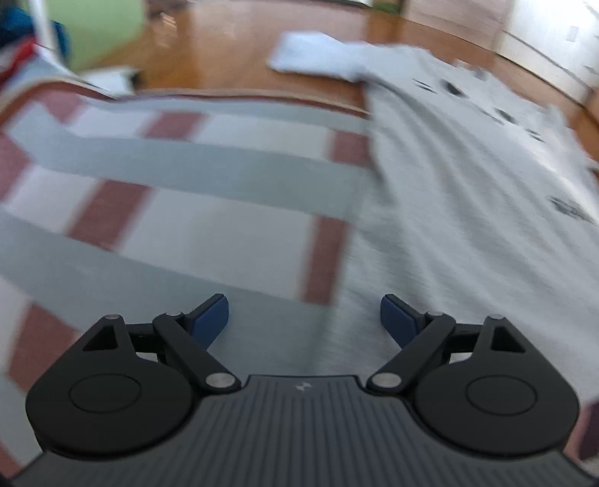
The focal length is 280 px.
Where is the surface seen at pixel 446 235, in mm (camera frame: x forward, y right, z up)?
(215, 124, 7)

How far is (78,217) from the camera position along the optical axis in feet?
0.671

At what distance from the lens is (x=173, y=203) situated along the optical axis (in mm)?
222

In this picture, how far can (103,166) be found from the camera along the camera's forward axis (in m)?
0.239

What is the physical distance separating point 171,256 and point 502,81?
928mm

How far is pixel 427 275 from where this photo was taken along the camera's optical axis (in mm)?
195

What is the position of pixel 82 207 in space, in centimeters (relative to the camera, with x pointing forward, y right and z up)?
(21.0, -20.8, 3.4)

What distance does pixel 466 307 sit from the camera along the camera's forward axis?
0.586 ft

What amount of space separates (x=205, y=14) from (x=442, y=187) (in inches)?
36.17

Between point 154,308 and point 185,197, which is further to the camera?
point 185,197

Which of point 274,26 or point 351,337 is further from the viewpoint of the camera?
point 274,26

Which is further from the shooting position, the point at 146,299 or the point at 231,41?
the point at 231,41

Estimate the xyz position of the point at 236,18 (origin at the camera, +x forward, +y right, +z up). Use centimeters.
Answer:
(59.7, -18.4, 64.0)

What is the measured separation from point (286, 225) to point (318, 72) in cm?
29.2

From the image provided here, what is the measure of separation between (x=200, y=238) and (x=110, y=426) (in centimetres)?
17.3

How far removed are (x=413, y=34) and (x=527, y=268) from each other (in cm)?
85.4

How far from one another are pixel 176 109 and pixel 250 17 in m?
0.564

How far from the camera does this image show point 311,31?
1.743 ft

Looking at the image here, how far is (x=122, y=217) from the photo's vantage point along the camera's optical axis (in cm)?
21.0

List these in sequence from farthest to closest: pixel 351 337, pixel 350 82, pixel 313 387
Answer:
1. pixel 350 82
2. pixel 351 337
3. pixel 313 387

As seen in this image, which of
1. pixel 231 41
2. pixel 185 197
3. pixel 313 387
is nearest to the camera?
pixel 313 387

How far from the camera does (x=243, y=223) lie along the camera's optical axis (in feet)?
0.711

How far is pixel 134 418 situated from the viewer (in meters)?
0.047
